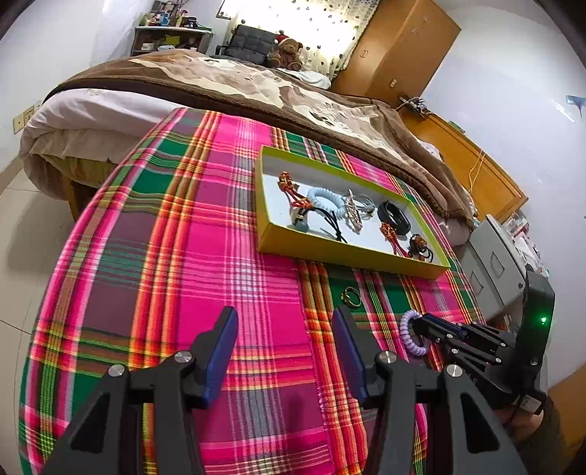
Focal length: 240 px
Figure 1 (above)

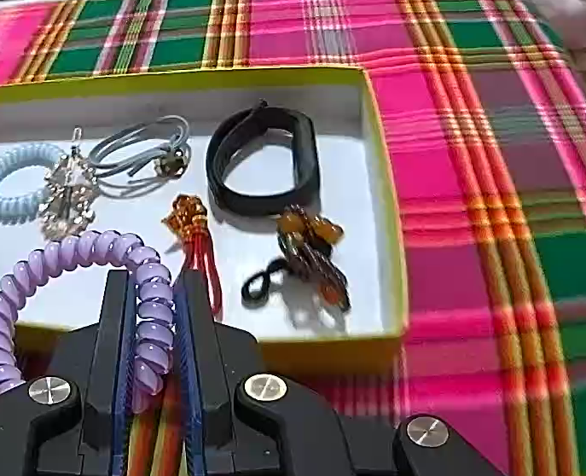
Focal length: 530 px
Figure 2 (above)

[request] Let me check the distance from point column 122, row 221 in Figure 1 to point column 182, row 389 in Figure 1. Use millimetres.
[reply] 159mm
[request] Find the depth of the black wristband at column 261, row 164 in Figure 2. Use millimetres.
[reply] 264mm
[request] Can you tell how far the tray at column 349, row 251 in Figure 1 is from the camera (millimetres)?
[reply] 216mm
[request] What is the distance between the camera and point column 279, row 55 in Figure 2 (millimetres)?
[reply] 327mm
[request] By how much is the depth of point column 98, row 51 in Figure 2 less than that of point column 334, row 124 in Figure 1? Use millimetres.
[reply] 647mm
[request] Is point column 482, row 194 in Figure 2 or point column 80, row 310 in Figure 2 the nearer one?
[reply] point column 80, row 310 in Figure 2
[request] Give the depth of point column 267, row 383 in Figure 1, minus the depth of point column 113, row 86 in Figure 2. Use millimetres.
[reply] -136mm
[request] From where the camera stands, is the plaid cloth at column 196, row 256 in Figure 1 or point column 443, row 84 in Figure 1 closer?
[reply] the plaid cloth at column 196, row 256 in Figure 1
